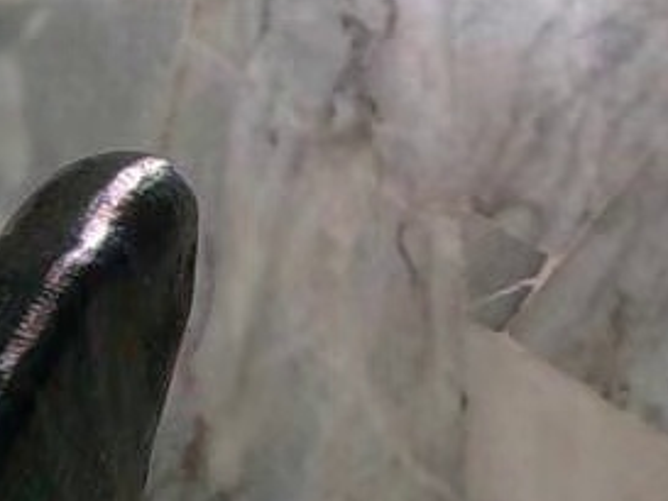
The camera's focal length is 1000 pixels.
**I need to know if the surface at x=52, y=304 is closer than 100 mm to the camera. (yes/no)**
yes

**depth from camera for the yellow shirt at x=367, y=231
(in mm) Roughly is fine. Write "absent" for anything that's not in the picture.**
absent

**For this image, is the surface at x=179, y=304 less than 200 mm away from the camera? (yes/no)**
yes

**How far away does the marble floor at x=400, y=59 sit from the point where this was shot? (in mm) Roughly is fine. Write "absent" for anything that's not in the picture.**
1060 mm

